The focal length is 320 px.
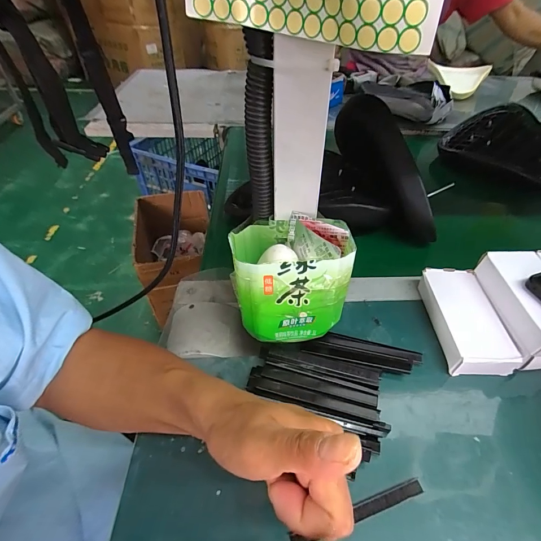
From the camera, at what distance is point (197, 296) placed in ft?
1.30

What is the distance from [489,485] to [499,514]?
0.02 metres

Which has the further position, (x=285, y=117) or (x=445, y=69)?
(x=445, y=69)

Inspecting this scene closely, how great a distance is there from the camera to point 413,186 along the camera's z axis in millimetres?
431

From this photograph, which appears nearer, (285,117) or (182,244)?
(285,117)

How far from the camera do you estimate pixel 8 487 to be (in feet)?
0.84

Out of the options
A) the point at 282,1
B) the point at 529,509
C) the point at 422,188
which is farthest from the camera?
the point at 422,188

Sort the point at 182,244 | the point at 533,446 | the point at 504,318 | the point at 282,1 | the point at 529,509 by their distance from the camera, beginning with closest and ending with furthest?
the point at 282,1, the point at 529,509, the point at 533,446, the point at 504,318, the point at 182,244

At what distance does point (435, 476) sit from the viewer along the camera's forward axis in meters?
0.25

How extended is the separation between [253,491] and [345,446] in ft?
0.54

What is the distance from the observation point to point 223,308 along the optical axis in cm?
38.2

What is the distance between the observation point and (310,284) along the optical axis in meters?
0.26

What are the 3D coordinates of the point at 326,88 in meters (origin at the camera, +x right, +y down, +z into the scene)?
(0.041, -0.128, 0.220)

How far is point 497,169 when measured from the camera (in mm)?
636

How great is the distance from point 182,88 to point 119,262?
38.25 inches

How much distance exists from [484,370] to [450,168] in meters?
0.54

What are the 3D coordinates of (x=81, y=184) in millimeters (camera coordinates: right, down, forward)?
(-1217, -556, 2147)

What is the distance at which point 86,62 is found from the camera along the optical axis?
48.9 centimetres

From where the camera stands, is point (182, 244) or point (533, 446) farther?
point (182, 244)

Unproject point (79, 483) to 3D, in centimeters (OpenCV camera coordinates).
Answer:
(-21.2, 24.1, 36.9)

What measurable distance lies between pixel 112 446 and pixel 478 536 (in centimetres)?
39.4

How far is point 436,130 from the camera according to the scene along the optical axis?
0.83m

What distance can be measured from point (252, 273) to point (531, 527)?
0.958 ft
